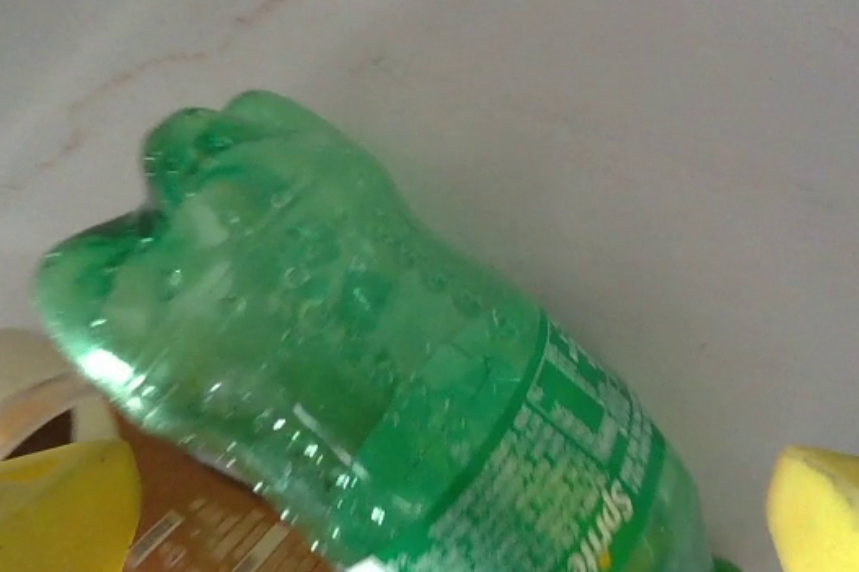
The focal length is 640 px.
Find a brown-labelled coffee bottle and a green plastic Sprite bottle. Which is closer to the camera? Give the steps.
Brown-labelled coffee bottle: pixel (188, 556), depth ≈ 12.0 cm
Green plastic Sprite bottle: pixel (367, 377), depth ≈ 9.8 cm
Compare the depths: 9.8 < 12.0
Closer to the camera: green plastic Sprite bottle
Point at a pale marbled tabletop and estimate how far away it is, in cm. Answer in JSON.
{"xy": [660, 67], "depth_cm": 14.6}
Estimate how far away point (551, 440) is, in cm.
10.0
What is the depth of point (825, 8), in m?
0.14
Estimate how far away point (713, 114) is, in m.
0.15
